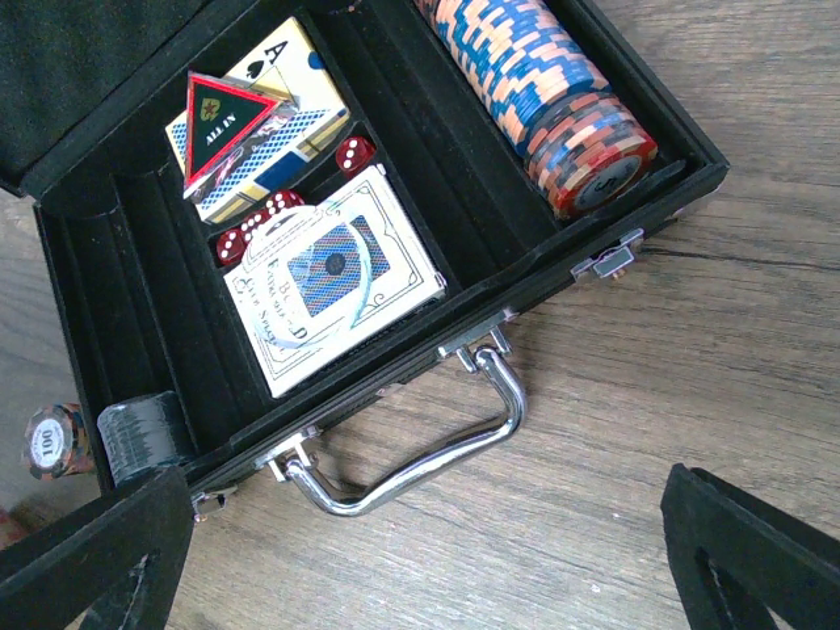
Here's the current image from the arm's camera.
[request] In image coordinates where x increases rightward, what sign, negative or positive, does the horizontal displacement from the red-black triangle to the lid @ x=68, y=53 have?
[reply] Negative.
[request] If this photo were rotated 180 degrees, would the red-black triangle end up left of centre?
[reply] No.
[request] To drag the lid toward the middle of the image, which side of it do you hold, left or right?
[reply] Right.
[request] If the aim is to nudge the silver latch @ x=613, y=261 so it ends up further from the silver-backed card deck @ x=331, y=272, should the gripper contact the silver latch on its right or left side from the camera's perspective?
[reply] Left.
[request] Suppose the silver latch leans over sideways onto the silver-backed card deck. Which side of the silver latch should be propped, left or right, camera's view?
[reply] Left.
